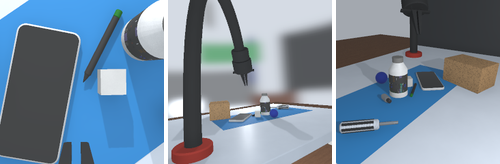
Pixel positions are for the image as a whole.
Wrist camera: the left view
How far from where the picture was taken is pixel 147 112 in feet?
1.00

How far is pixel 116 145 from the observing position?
1.001 ft

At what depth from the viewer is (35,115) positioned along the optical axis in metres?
0.29

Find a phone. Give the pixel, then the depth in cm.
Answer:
(37, 94), 28.8 cm

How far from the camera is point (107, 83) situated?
0.27 meters

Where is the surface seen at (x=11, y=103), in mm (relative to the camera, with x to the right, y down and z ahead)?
(-78, 23, 286)

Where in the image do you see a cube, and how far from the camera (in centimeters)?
(112,82), 27.4 centimeters

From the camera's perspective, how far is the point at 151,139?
308 millimetres

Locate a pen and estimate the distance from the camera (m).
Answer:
(102,44), 0.290 m

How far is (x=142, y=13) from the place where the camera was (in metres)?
0.23

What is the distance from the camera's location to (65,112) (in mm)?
291

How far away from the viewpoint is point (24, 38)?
28.3 centimetres
